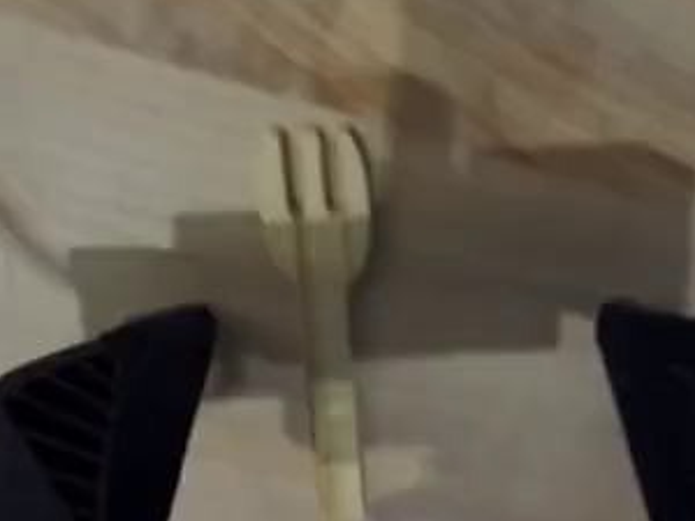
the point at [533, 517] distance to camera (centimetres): 24.0
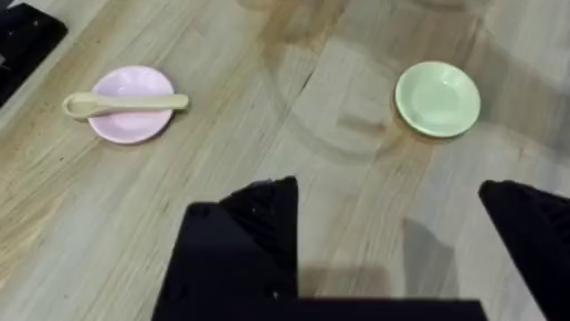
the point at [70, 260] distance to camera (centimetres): 33.4
